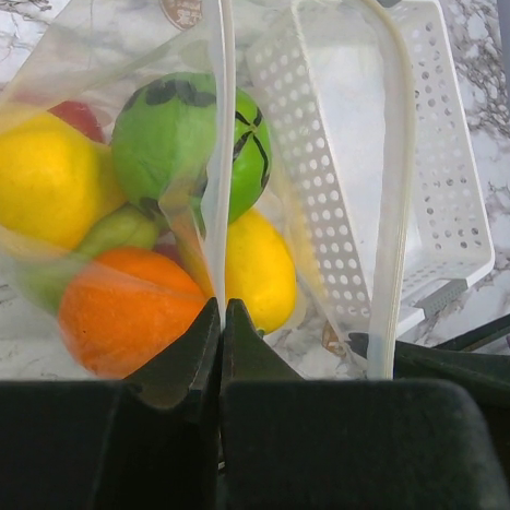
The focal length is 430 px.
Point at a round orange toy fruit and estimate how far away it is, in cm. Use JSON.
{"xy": [129, 305], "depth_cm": 19.8}
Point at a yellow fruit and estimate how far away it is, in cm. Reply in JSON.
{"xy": [37, 181], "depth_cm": 18.0}
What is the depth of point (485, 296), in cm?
61.1
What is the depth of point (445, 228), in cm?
50.0
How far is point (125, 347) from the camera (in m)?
0.20
